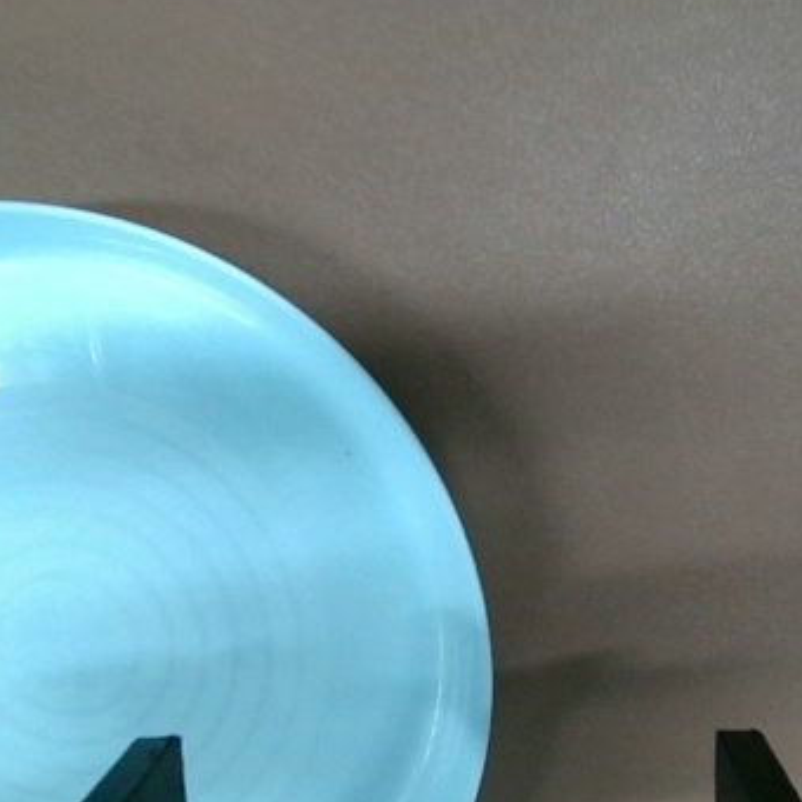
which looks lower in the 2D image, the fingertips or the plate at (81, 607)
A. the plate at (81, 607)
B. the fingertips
B
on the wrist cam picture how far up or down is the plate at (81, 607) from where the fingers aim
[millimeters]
up by 15 mm
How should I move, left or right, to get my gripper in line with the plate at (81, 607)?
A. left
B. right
A
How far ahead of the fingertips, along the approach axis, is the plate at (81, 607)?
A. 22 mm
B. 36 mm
B
